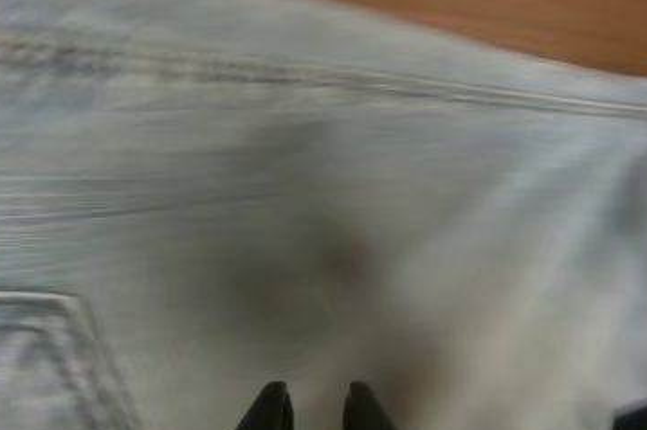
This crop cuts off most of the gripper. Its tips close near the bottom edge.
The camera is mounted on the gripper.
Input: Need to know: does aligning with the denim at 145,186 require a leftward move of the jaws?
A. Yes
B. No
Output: A
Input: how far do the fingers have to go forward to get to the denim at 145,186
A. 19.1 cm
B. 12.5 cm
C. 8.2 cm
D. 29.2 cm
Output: C
